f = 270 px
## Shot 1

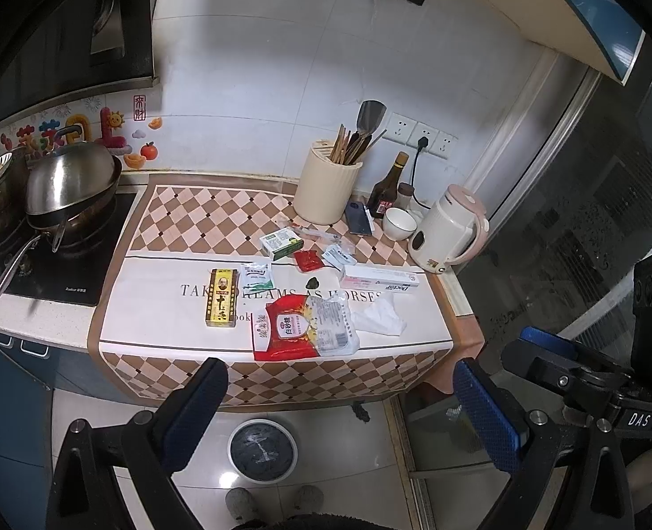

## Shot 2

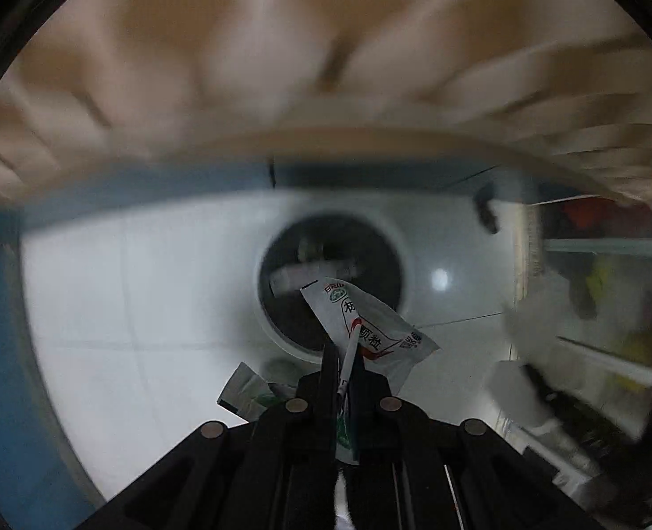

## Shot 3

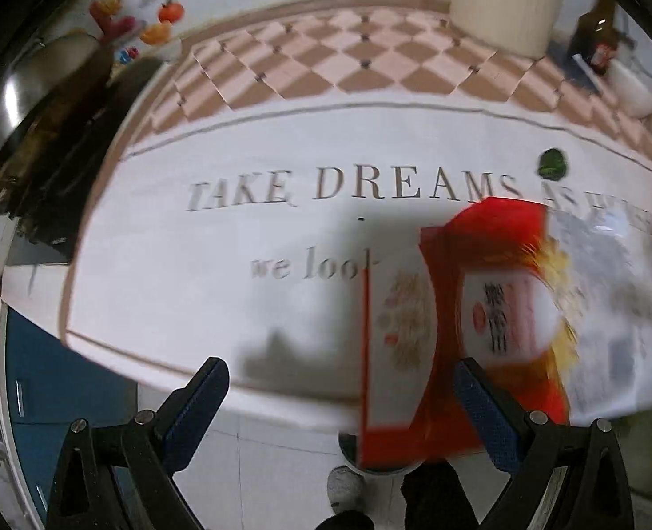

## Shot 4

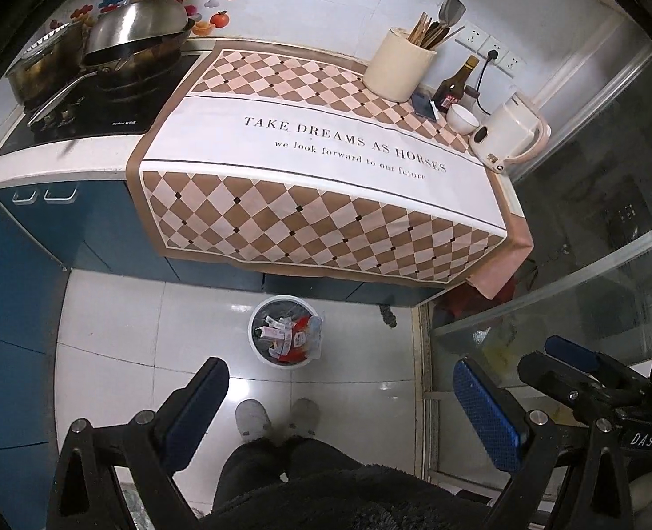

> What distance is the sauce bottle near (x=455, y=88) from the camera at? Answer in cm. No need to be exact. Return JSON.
{"estimate_cm": 65}
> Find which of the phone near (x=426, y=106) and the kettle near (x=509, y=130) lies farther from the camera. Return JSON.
{"estimate": "phone"}
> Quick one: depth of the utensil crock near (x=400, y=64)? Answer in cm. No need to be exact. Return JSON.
{"estimate_cm": 55}
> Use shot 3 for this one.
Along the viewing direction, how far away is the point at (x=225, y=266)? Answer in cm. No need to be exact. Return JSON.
{"estimate_cm": 17}
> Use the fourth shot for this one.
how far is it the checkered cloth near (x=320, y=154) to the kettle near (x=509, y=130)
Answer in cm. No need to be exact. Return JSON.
{"estimate_cm": 53}
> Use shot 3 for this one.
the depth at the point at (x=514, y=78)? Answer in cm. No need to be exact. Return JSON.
{"estimate_cm": 19}
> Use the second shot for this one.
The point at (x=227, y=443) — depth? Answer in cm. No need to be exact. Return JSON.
{"estimate_cm": 6}
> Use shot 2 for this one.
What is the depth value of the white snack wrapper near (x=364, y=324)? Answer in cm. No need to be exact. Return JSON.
{"estimate_cm": 13}
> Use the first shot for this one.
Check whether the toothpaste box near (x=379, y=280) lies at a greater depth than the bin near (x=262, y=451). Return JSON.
{"estimate": false}
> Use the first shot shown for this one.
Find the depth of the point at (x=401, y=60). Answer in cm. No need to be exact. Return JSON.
{"estimate_cm": 55}
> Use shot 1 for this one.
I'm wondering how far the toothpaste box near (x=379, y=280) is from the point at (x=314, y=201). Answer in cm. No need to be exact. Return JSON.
{"estimate_cm": 28}
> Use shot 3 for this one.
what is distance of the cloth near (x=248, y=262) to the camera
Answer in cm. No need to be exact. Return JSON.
{"estimate_cm": 17}
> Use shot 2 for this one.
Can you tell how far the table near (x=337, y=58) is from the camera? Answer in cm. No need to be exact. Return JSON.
{"estimate_cm": 9}
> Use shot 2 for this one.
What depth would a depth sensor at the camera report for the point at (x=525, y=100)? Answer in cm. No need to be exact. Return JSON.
{"estimate_cm": 10}
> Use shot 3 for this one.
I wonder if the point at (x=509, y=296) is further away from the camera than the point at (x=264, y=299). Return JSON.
{"estimate": false}
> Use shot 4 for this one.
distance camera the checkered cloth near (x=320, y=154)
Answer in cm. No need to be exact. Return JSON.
{"estimate_cm": 49}
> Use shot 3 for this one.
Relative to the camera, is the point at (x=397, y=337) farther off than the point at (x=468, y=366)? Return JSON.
{"estimate": true}
